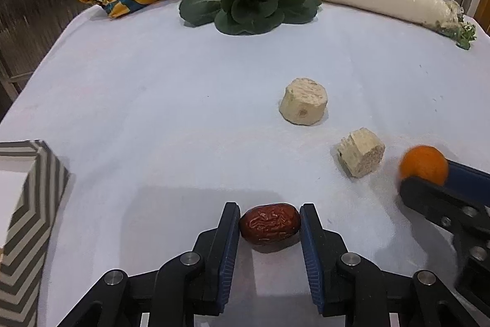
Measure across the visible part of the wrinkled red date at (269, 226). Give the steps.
Physical span ~ 1.7 cm
Opposite edges: (266, 204), (272, 242)
Apparent span = sqrt((272 - 266)**2 + (242 - 204)**2) = 38 px
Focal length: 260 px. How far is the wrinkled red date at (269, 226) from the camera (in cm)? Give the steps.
Depth = focal length * physical span / apparent span = 260 * 1.7 / 38 = 11.6 cm
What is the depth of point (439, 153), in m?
0.132
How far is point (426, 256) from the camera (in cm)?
12.2
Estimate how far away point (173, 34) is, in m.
0.258
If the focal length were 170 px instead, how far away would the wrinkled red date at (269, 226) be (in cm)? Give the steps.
Depth = focal length * physical span / apparent span = 170 * 1.7 / 38 = 7.6 cm
